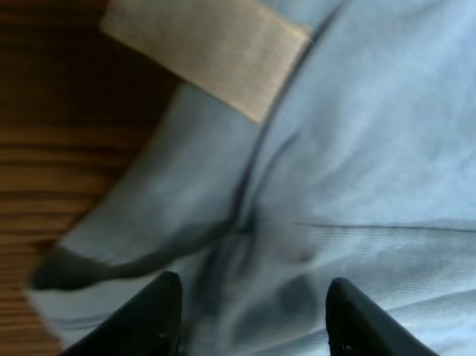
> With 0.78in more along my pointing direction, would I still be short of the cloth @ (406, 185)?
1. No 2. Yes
2
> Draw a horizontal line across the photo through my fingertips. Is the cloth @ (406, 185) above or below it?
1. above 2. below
1
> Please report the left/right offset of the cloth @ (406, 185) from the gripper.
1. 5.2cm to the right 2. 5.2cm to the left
1
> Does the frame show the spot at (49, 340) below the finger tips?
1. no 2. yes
2
